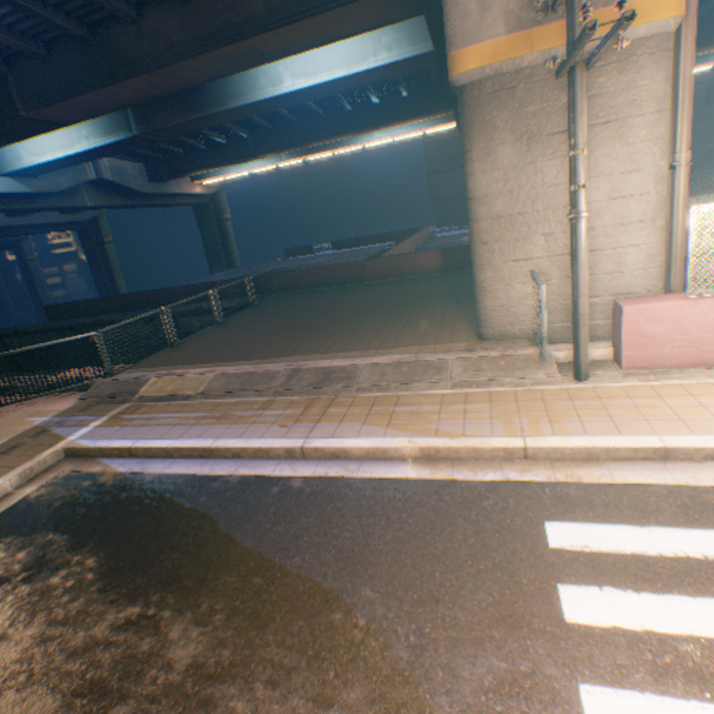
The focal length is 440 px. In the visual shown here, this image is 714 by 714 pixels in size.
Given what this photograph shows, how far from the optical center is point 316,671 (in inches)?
127

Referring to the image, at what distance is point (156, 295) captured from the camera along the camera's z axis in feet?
68.9

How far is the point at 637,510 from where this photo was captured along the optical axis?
4.32m

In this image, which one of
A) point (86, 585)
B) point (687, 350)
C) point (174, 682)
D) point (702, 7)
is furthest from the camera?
point (702, 7)

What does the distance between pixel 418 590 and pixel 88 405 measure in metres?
8.26

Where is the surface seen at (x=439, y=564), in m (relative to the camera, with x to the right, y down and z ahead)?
(0.72, 1.85, 4.01)

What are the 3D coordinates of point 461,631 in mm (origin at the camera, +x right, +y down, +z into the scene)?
(767, 2051, 3371)

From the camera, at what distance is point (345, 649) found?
3.35 m

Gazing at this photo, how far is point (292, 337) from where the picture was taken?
37.3 ft

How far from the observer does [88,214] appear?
143 ft

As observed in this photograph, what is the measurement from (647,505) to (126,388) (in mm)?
9370

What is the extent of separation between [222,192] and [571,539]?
44204 mm

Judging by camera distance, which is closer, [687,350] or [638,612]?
[638,612]

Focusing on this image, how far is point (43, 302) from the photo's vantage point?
59.0 metres

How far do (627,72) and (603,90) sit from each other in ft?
1.20

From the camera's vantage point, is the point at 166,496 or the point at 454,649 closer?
the point at 454,649

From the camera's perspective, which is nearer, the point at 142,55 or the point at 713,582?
the point at 713,582

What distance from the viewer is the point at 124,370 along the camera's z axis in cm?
1071

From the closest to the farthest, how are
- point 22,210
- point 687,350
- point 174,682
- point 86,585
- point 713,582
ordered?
1. point 174,682
2. point 713,582
3. point 86,585
4. point 687,350
5. point 22,210

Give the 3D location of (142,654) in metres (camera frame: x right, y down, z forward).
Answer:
(-1.75, 2.41, 3.54)

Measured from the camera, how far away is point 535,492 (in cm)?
477

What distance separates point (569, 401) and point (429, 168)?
148ft

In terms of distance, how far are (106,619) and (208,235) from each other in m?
42.8
